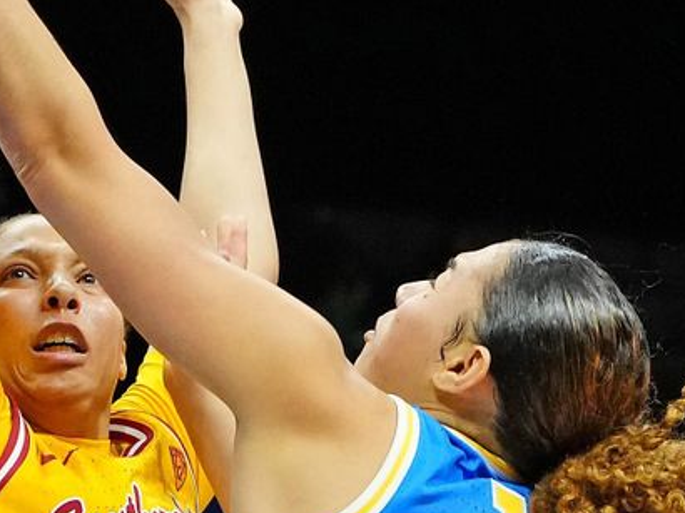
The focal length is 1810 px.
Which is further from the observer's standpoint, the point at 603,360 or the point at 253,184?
the point at 253,184

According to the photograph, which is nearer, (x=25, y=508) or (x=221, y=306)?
(x=221, y=306)

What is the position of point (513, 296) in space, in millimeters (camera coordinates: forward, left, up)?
(2235, -210, -49)

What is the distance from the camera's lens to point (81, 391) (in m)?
2.76

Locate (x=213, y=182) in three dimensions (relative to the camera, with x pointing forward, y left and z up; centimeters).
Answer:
(282, 20, 11)

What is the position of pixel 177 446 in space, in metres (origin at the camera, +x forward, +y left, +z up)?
(2.88, 0.26, -0.30)

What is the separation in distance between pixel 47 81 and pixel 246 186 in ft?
2.76

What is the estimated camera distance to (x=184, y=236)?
203 cm

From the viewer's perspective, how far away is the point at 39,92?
78.7 inches

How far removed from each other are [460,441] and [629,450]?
0.65ft

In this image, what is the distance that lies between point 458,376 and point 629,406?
0.21 m

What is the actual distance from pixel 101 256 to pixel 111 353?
0.83m

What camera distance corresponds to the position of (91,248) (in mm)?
2002

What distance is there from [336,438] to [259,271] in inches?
31.1

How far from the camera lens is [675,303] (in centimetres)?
1154

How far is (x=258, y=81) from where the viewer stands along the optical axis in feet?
35.8

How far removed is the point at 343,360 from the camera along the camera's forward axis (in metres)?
2.00

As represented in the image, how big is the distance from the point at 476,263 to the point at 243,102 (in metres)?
0.73

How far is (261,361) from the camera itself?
1.96 meters

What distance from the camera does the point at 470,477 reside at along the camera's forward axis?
2.12m
